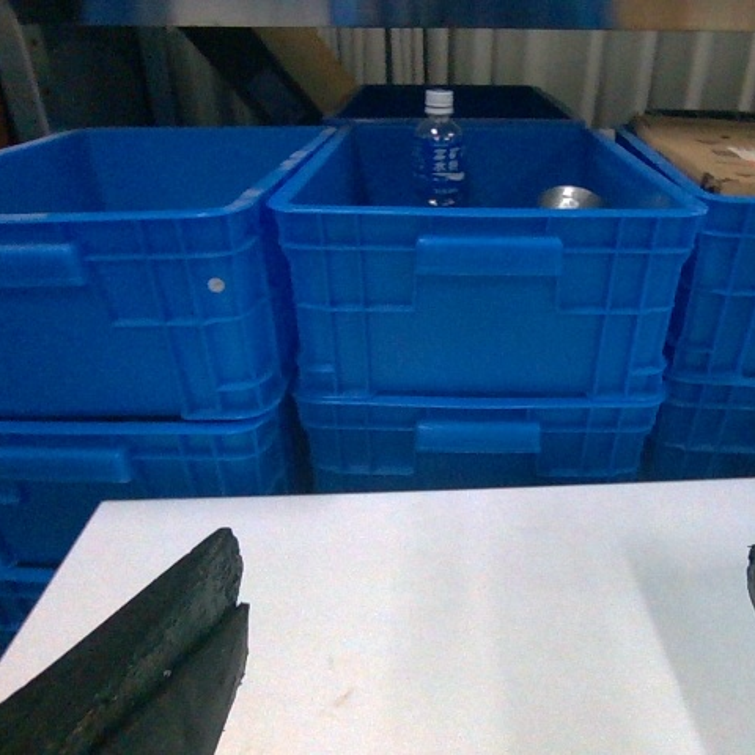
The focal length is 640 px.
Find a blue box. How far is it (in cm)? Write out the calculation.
Position in the image: (493, 298)
Edge pixels: (288, 257), (683, 260)
Apparent size = √((683 − 288)² + (260 − 257)²) = 395 px
Actual size ≈ 29.1 cm
Depth = focal length × actual size / apparent size = 640 × 29.1 / 395 = 47.1 cm
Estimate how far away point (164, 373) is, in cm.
46.8
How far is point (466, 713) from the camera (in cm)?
34.6
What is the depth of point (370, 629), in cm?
39.4
